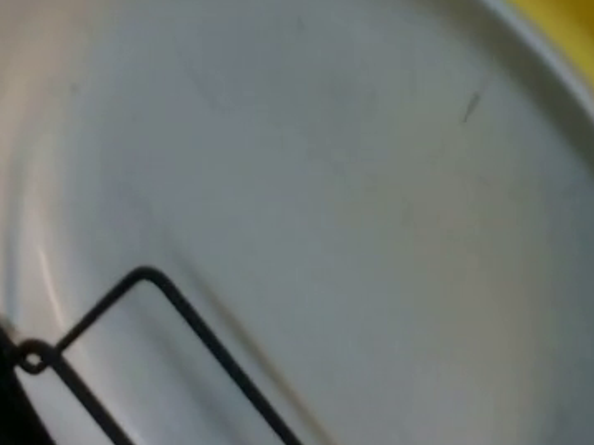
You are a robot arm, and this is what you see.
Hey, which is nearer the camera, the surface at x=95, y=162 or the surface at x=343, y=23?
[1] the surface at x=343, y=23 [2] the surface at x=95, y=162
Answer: [1]
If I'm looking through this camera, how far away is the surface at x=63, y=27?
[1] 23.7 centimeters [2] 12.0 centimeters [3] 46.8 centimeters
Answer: [1]
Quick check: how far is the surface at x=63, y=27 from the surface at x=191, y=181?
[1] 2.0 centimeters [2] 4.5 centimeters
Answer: [2]
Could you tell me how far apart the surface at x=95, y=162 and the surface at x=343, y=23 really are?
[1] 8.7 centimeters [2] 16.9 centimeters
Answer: [1]
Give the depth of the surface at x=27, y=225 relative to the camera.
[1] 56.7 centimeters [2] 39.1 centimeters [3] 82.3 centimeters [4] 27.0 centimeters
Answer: [4]
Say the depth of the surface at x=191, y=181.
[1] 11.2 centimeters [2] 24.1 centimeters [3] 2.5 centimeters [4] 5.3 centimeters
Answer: [2]
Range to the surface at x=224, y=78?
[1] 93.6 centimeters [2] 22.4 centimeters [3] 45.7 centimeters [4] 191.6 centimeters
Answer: [2]
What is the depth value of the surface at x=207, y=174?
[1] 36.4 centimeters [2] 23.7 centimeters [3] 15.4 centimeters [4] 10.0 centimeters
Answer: [2]
